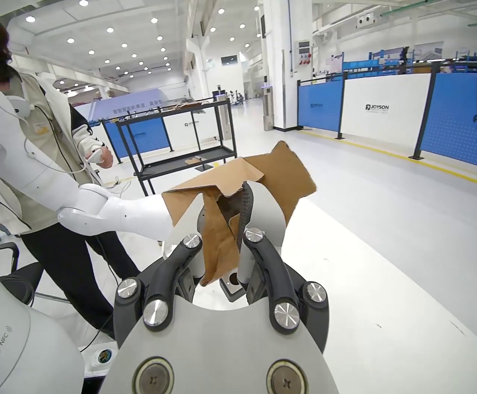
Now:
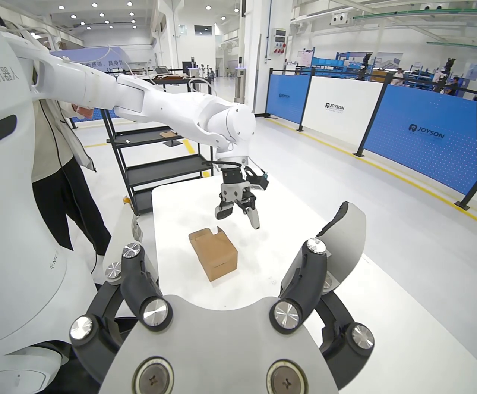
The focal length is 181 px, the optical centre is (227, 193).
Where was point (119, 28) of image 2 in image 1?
[156, 73]
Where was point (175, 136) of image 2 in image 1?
[200, 161]
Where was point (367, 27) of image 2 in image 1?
[397, 22]
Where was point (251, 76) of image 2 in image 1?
[278, 92]
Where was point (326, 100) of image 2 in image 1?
[366, 102]
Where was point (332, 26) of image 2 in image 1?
[359, 29]
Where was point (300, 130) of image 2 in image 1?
[340, 137]
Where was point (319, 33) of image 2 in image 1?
[346, 38]
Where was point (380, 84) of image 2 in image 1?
[427, 75]
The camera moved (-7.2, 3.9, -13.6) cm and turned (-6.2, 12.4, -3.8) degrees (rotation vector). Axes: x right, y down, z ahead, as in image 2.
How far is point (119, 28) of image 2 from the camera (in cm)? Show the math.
Same point in image 1: (156, 73)
Lens distortion: too large to triangulate
Estimated depth ≈ 436.0 cm
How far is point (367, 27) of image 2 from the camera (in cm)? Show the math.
Same point in image 1: (397, 22)
Lens distortion: too large to triangulate
Estimated depth ≈ 352.9 cm
